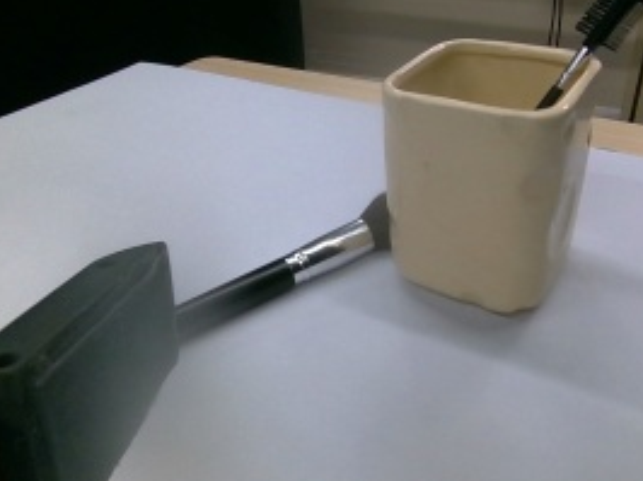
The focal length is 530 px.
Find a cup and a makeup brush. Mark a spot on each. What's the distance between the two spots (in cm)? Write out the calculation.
Cup: at (487, 155), depth: about 20.8 cm
Makeup brush: at (358, 238), depth: about 29.5 cm
Offset across the image: about 6.3 cm
Depth offset = 29.5 - 20.8 = 8.7 cm
Total distance = sqrt(offset across the image^2 + depth offset^2) = sqrt(6.3^2 + 8.7^2) = 10.7 cm
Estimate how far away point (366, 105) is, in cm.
48.8
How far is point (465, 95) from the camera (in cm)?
28.2
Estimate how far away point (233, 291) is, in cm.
26.7
